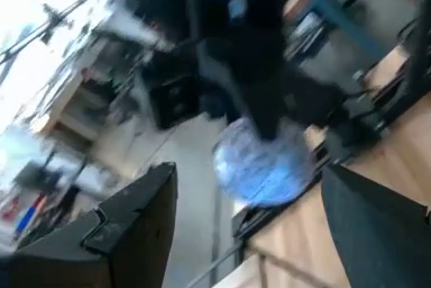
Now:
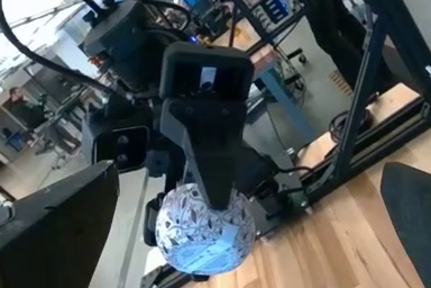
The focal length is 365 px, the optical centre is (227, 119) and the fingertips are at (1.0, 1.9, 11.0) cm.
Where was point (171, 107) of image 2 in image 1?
[208, 48]
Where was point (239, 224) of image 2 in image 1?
[292, 151]
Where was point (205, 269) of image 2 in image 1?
[270, 198]
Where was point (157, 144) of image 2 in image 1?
[207, 89]
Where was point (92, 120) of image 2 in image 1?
[142, 78]
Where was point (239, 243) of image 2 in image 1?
[296, 169]
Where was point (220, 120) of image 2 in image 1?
[259, 51]
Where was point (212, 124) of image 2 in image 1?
[251, 56]
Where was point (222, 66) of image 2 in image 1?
out of view
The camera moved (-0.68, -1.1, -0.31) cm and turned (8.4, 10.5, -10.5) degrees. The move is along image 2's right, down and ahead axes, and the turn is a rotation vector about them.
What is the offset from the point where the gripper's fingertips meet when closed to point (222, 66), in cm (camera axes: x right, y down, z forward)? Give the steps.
Same point in image 1: out of view, so can't triangulate
Depth ≈ 25.8 cm
Right of the camera = (x - centre x) * depth / focal length = (222 - 227) * 25.8 / 365 = -0.4 cm
Down from the camera = (y - centre y) * depth / focal length = (66 - 119) * 25.8 / 365 = -3.7 cm
From the fingertips = (right, down, depth) - fingertips = (-0.4, -3.7, 25.8) - (1.0, 1.9, 11.0) = (-1.4, -5.6, 14.8) cm
If I closed now, would that point be between the fingertips? no
